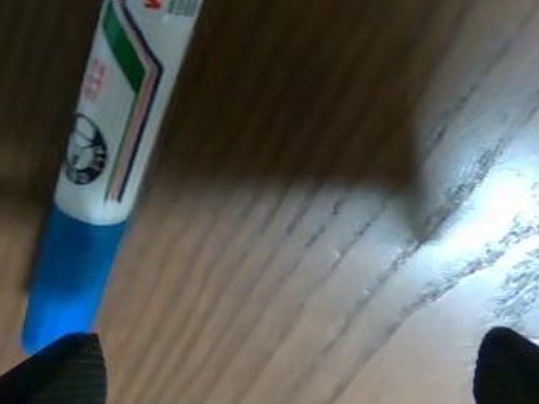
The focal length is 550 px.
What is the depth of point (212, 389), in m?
0.138
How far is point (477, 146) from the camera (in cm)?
10.7
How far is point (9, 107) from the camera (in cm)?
11.1
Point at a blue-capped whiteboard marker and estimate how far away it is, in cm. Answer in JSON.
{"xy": [130, 88], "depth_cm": 9.5}
